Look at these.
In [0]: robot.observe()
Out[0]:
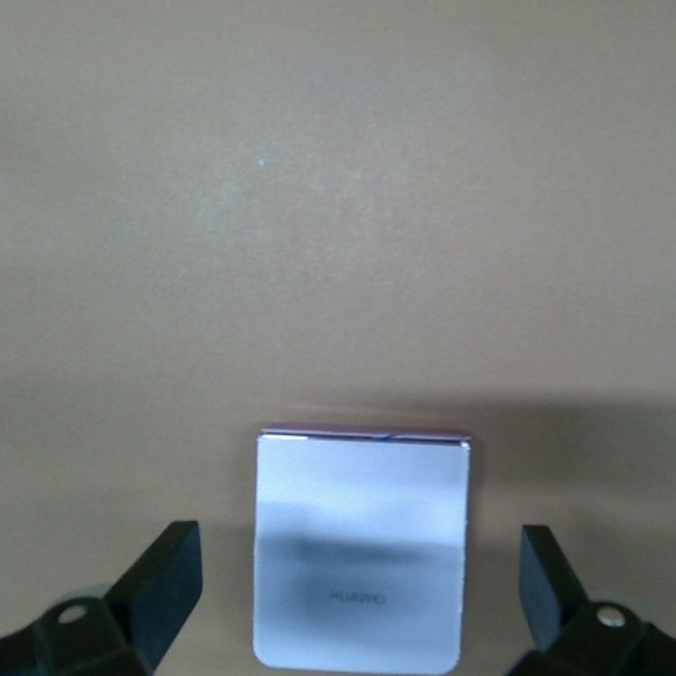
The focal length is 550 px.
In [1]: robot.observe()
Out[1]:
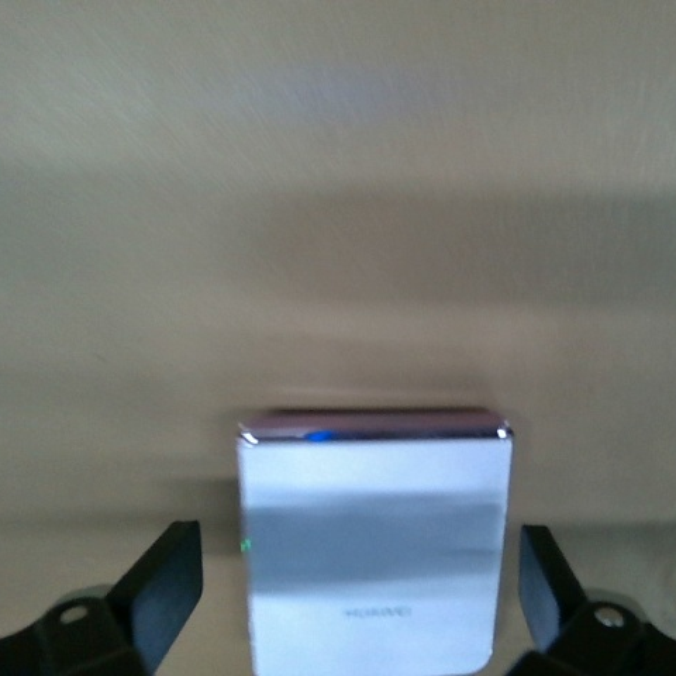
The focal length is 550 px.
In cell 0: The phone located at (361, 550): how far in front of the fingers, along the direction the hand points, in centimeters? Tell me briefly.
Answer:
2.0 cm ahead.
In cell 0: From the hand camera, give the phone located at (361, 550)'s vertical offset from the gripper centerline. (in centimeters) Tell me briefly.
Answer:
Shift 1.4 cm down to line up.
